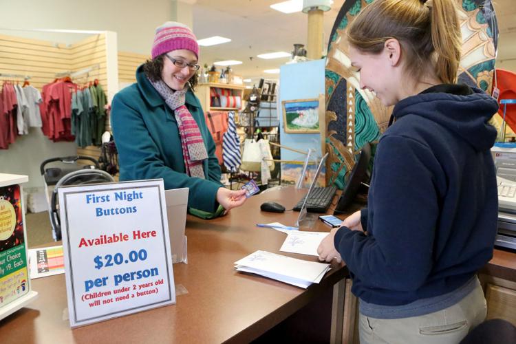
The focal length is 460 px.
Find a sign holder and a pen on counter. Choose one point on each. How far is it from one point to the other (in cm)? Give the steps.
Sign holder: pixel (115, 250), depth ≈ 95.0 cm
Pen on counter: pixel (276, 226), depth ≈ 143.2 cm
Gap in the image plane ≈ 35.0 cm
Depth gap = 143.2 − 95.0 = 48.2 cm
Distance = √(gap in the image plane² + depth gap²) = √(35.0² + 48.2²) = 59.6 cm
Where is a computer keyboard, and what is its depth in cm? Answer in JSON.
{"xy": [318, 199], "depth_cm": 172.6}
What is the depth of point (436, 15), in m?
0.93
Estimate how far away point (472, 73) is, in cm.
164.5
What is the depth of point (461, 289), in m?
0.99
